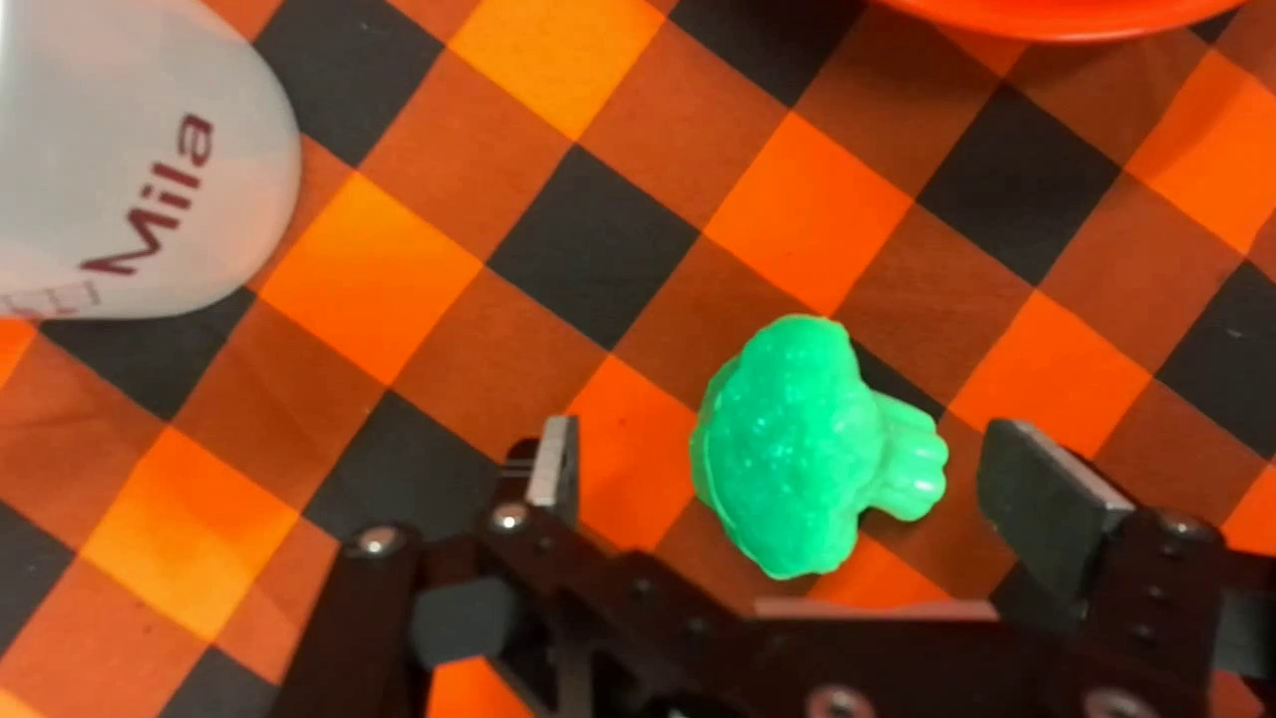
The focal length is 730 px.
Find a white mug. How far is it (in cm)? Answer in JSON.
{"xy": [151, 171], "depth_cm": 13.5}
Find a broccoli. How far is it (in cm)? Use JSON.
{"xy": [798, 449], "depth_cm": 15.7}
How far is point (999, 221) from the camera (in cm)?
20.6
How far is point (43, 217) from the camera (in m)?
0.118
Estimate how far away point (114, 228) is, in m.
0.134
